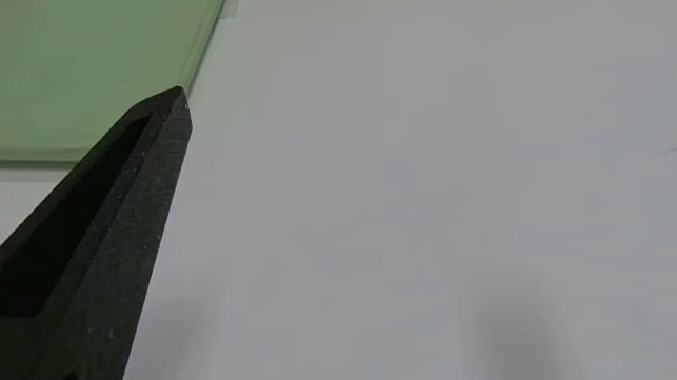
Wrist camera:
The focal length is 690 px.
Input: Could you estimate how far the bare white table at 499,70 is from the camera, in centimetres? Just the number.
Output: 29.9
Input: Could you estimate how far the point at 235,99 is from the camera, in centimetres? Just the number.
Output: 29.3
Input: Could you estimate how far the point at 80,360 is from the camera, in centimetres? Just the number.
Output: 8.1
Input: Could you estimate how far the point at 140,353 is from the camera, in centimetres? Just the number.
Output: 21.3
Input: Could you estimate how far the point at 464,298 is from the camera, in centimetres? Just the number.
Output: 21.9
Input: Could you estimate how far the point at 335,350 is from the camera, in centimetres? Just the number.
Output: 21.0
